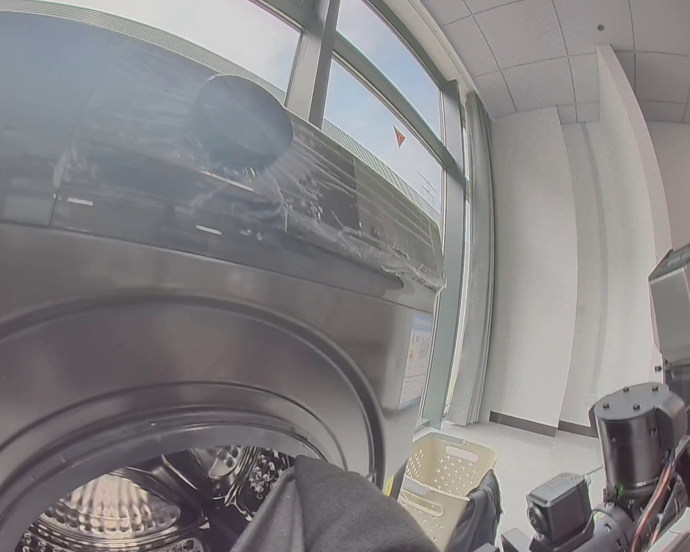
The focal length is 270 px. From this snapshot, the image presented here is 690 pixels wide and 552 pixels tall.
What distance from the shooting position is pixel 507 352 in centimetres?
204.7

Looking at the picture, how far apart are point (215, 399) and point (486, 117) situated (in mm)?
3200

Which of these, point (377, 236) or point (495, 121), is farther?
point (495, 121)

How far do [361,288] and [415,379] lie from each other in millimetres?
160

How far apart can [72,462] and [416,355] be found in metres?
0.322

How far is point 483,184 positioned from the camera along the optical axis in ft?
7.225

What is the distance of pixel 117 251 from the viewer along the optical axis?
0.317 ft

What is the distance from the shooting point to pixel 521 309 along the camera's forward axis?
2045 mm

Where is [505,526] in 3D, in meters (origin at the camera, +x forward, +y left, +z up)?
(0.709, -0.671, -0.914)

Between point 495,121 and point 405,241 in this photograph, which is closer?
point 405,241

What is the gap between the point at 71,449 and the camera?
7.2 centimetres

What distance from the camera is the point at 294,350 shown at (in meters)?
0.182

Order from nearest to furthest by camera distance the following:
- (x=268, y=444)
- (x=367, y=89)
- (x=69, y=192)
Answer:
(x=69, y=192) < (x=268, y=444) < (x=367, y=89)

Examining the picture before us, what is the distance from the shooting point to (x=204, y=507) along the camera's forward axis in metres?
0.362

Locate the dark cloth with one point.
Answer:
(355, 522)

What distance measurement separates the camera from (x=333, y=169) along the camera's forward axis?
20.8 centimetres

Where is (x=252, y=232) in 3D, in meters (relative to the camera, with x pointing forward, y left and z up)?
(0.149, 0.051, 0.025)

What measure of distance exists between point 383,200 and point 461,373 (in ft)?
6.824
